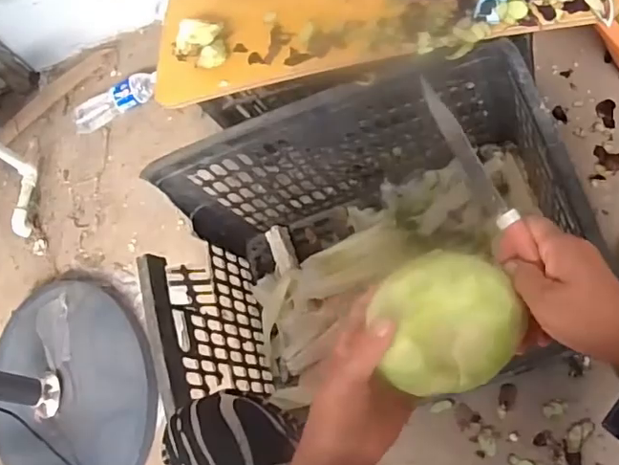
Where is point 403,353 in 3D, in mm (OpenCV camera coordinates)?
(59, 77, 363)

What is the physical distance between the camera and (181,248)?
100.9 centimetres

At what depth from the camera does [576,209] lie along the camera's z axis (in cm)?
77.4

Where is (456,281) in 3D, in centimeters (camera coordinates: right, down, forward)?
(9.4, 3.1, 36.9)

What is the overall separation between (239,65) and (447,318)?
0.473 metres

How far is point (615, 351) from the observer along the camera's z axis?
0.306m

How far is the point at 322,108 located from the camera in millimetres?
675

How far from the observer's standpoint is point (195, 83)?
73.1 cm

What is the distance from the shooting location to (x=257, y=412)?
45.5 centimetres

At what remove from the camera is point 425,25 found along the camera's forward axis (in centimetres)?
62.1

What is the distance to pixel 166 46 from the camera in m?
0.758

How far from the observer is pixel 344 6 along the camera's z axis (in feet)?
2.264

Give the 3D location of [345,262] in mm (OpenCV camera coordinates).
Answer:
(51, 42, 827)
